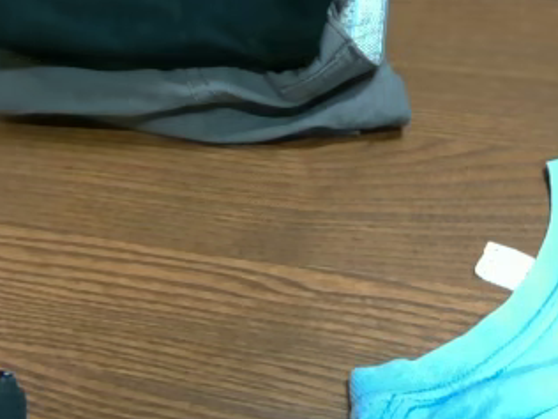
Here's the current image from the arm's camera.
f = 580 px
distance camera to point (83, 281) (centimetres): 27.5
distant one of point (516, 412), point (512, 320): point (512, 320)
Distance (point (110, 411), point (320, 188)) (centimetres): 16.0
